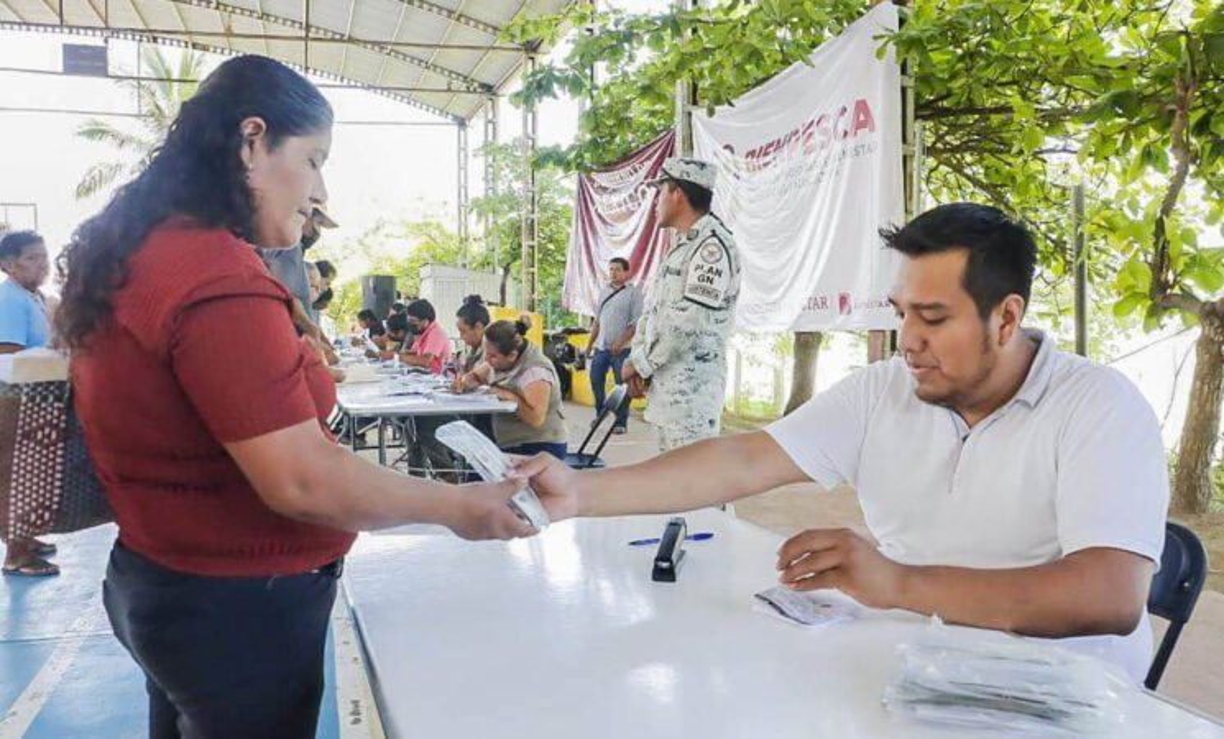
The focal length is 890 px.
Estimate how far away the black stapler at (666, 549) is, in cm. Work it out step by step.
Opposite edges: (682, 517), (660, 582)
True span across the line of sight ≈ 10.6 cm
Span in pixels = √((682 − 660)² + (582 − 517)²) = 69 px
Distance = focal length × true span / span in pixels = 890 × 10.6 / 69 = 136.7 cm
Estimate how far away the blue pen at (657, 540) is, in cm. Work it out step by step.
Opposite edges: (628, 542), (715, 535)
True span across the line of sight ≈ 15.4 cm
Span in pixels = √((715 − 628)² + (542 − 535)²) = 87 px
Distance = focal length × true span / span in pixels = 890 × 15.4 / 87 = 157.5 cm
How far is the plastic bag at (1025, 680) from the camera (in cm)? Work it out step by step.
Opposite edges: (894, 674), (1125, 716)
True span across the line of sight ≈ 22.3 cm
Span in pixels = √((1125 − 894)² + (716 − 674)²) = 235 px
Distance = focal length × true span / span in pixels = 890 × 22.3 / 235 = 84.5 cm
